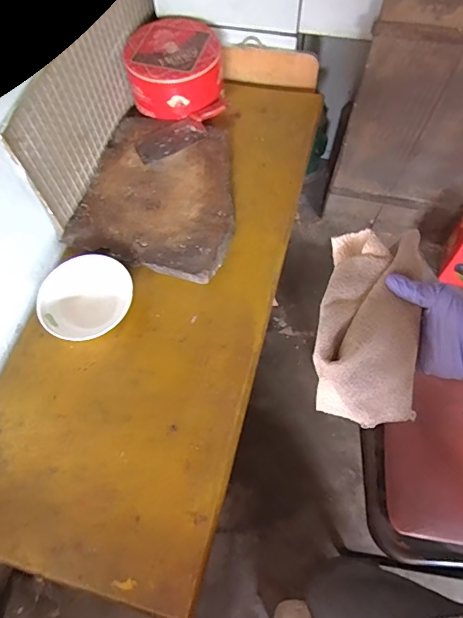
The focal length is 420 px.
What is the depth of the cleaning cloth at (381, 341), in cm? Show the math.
Opposite edges: (401, 236), (372, 428)
Physical size ≈ 21.1 cm
Size in pixels = sqrt((401 - 372)^2 + (428 - 236)^2) = 194 px
Distance from the camera = focal length * physical size / size in pixels = 420 * 21.1 / 194 = 45.7 cm
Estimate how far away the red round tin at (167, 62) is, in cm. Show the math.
Opposite edges: (172, 16), (172, 120)
Physical size ≈ 27.7 cm
Size in pixels = 120 - 16 = 104 px
Distance from the camera = focal length * physical size / size in pixels = 420 * 27.7 / 104 = 111.9 cm
